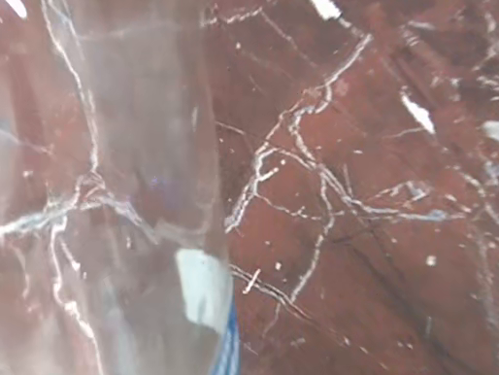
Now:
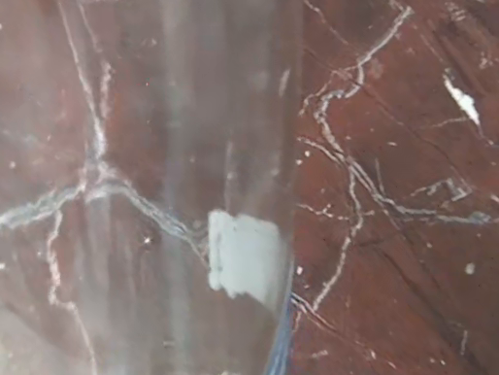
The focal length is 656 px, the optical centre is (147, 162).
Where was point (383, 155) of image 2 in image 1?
[351, 162]
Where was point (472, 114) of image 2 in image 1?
[427, 124]
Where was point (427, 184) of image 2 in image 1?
[390, 186]
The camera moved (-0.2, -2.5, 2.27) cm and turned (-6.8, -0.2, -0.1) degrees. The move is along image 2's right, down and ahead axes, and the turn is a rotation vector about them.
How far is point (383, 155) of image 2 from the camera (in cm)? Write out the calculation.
In image 1: (351, 162)
Lens distortion: small
Without the rotation = (351, 162) rotated by (6.8, 0.2, 0.1) degrees = (355, 84)
Shift in y = 84 − 155 = -71 px
Pixels from centre = 84 − 162 = -78 px
Depth = (focal length × move down − pixels from centre × move ahead) / shift = (656 × (-2.5) − (-78) × 2.27) / (-71) = (-1640 − (-177.06)) / (-71) = -1462.94 / (-71) = 20.6 cm
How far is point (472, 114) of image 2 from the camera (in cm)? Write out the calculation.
In image 1: (427, 124)
Lens distortion: small
Without the rotation = (427, 124) rotated by (6.8, 0.2, 0.1) degrees = (434, 45)
Shift in y = 45 − 114 = -69 px
Pixels from centre = 45 − 162 = -117 px
Depth = (focal length × move down − pixels from centre × move ahead) / shift = (656 × (-2.5) − (-117) × 2.27) / (-69) = (-1640 − (-265.59)) / (-69) = -1374.41 / (-69) = 19.9 cm
